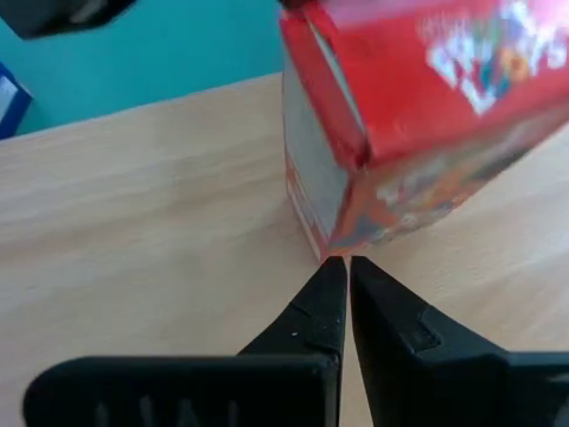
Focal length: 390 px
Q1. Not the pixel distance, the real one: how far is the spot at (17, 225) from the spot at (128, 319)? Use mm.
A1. 72mm

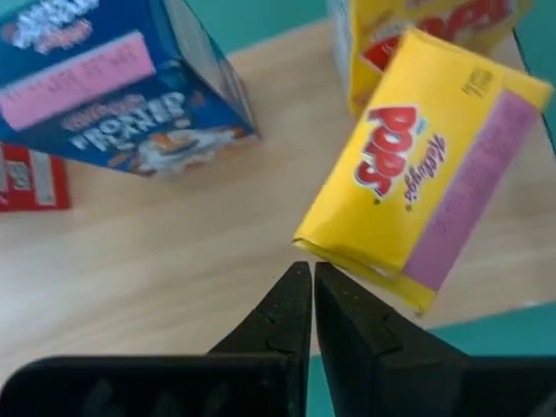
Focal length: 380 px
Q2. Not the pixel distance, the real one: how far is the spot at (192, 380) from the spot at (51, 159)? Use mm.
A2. 255mm

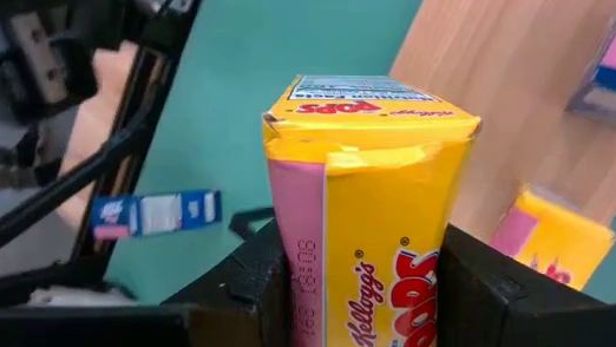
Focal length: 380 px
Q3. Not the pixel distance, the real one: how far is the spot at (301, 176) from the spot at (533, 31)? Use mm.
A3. 285mm

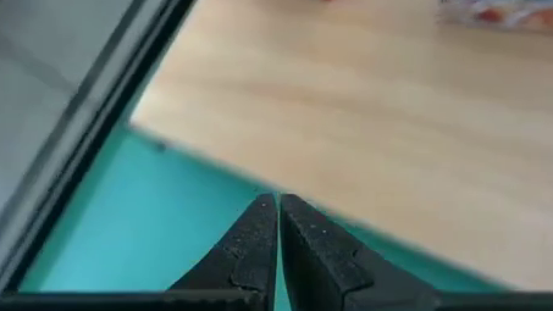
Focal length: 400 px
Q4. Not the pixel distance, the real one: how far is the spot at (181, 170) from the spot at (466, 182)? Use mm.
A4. 200mm

